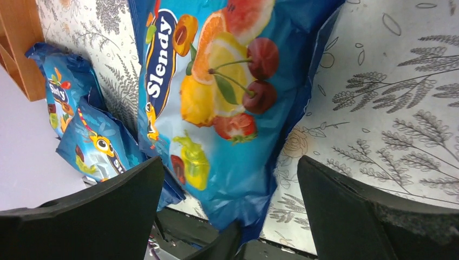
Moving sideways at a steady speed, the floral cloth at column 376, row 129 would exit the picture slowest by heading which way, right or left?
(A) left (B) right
A
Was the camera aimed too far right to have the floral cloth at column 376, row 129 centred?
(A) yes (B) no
B
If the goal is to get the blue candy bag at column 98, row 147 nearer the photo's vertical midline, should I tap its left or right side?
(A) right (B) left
B
